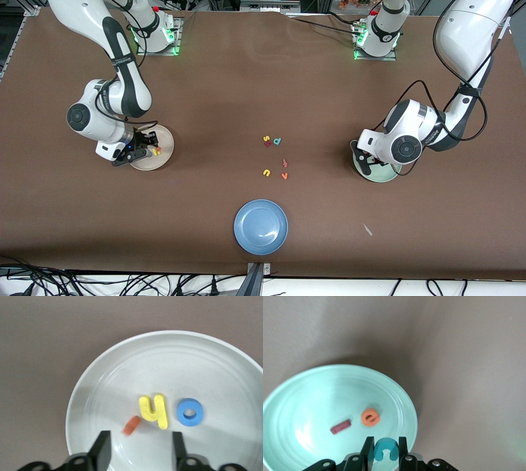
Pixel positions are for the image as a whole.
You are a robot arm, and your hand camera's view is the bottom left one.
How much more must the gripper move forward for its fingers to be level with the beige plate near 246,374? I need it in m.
0.025 m more.
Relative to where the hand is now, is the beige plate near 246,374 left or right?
It's right for the beige plate near 246,374.
